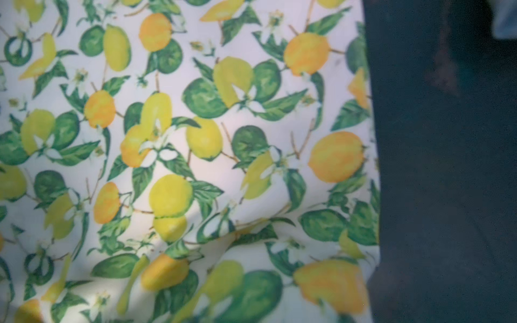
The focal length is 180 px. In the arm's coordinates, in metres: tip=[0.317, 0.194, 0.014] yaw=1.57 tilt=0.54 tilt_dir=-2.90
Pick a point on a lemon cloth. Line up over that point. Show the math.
Lemon cloth: pixel (191, 200)
Spot straight below the gripper: (267, 255)
Error right in the picture: about -0.045 m
Error up in the picture: about 0.027 m
Picture right, in the arm's axes = (cos(yaw), sin(yaw)) = (cos(1.57), sin(1.57)) = (0.001, 1.000)
Picture up, in the arm's axes = (-sin(yaw), cos(yaw)) = (-1.000, 0.001)
Move = error right * picture right + error up * picture up = -0.045 * (0.001, 1.000) + 0.027 * (-1.000, 0.001) = (-0.027, -0.045) m
New position = tip + move = (0.317, 0.194) + (-0.027, -0.045) = (0.290, 0.149) m
Distance to move = sqrt((-0.027)^2 + (-0.045)^2) = 0.052 m
Lined up before moving (within 0.02 m)? 0.052 >= 0.02, so no
